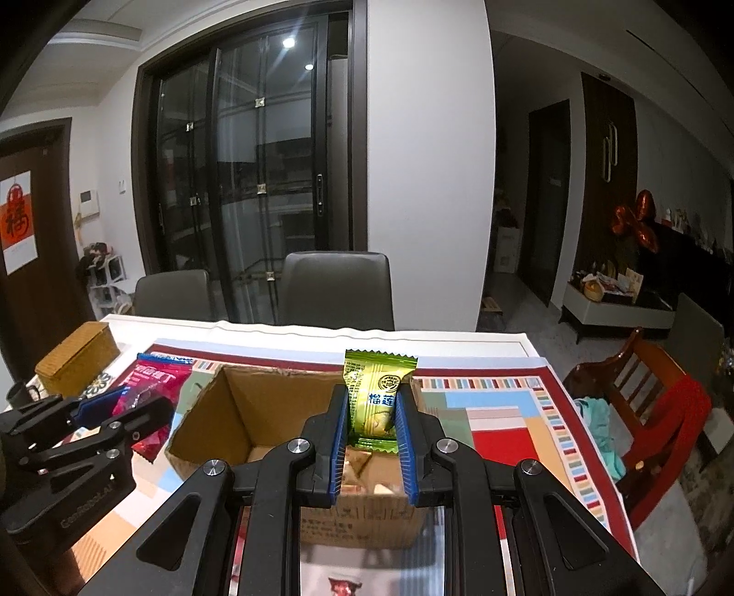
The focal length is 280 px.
Could you estimate how far the green packet at (374, 399) is from the camera in feet? 0.3 ft
depth check: the point at (606, 313) beyond the point at (367, 284)? Yes
The point at (315, 219) — depth in feet? 4.5 ft
How far apart are the point at (315, 219) and the green packet at (374, 399) in real space, point to point in feet? 4.6 ft
What's the distance between the point at (367, 284) and the point at (571, 329) in feet? 6.9 ft
Estimate how far from the lens the point at (571, 329) is. Use feet. 6.6 ft
